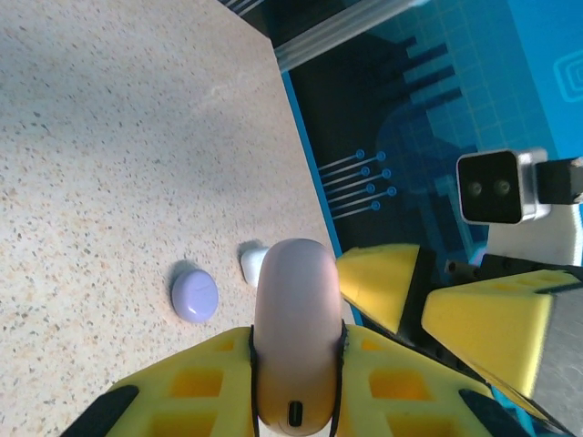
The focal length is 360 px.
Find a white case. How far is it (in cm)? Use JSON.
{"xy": [252, 261], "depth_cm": 41.2}
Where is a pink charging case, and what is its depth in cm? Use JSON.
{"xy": [296, 282], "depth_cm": 7.9}
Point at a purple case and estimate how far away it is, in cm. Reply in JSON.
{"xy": [194, 296], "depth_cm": 31.5}
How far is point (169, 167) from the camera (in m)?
0.362
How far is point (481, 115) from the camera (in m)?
0.627
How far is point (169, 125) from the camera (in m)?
0.380
